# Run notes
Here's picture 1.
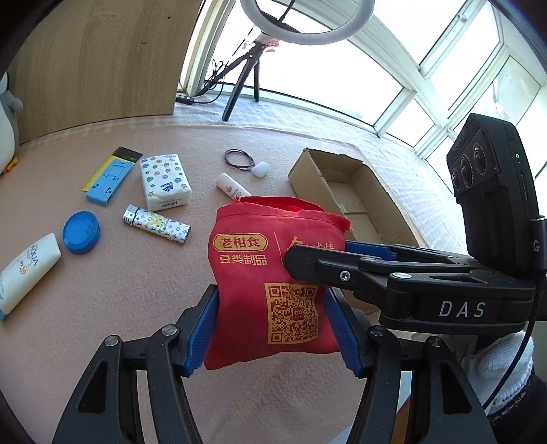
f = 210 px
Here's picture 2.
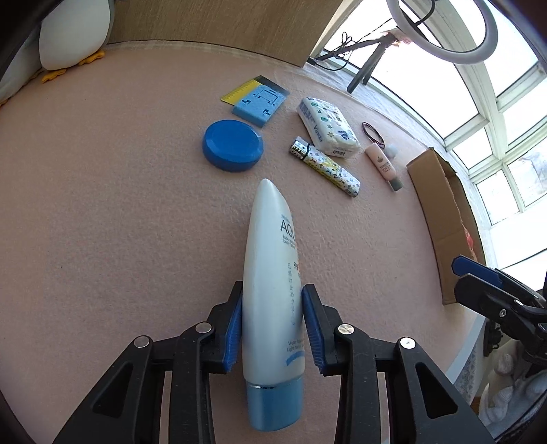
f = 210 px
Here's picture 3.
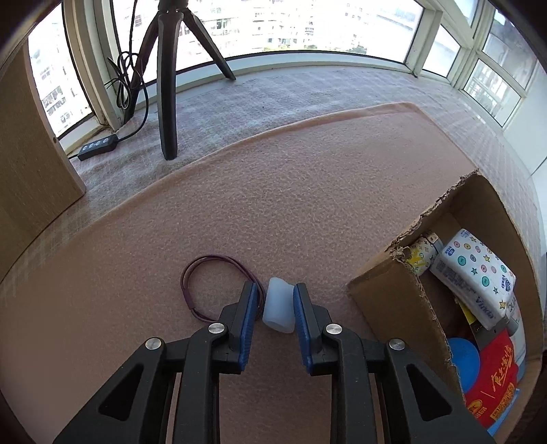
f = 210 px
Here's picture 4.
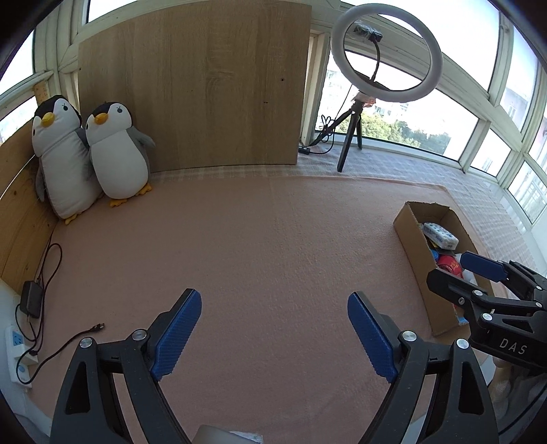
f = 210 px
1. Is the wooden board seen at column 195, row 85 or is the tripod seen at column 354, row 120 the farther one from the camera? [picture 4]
tripod
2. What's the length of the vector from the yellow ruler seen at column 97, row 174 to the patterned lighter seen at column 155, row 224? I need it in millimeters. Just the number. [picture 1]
146
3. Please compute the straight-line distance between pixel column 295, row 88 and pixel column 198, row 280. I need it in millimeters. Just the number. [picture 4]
454
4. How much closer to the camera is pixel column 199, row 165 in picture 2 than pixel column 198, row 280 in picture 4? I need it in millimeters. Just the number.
156
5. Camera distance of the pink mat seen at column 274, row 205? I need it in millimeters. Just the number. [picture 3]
172
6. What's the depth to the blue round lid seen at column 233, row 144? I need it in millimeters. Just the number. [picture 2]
162
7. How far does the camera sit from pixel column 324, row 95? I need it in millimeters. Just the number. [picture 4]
548
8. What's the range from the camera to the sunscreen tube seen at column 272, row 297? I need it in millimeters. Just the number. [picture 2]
97
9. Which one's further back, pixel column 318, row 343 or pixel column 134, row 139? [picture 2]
pixel column 134, row 139
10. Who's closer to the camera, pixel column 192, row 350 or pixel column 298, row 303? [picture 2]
pixel column 192, row 350
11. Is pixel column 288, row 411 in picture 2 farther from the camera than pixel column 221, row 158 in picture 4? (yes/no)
no
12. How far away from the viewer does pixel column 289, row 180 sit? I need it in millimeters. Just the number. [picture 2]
190
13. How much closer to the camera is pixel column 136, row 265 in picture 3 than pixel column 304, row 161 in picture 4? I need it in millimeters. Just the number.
420
